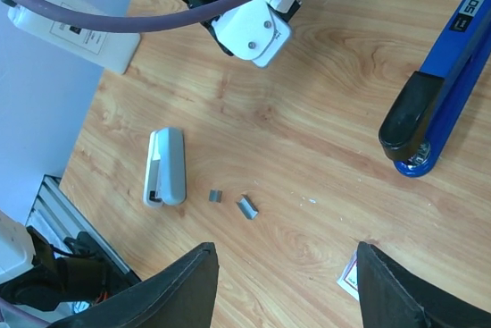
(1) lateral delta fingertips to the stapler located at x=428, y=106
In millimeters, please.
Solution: My estimate is 109mm right.
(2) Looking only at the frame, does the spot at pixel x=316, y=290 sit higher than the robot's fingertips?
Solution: No.
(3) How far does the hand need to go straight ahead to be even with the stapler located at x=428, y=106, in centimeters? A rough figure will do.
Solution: Close to 15cm.
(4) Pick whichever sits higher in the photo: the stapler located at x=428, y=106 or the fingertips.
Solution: The stapler located at x=428, y=106 is higher in the photo.
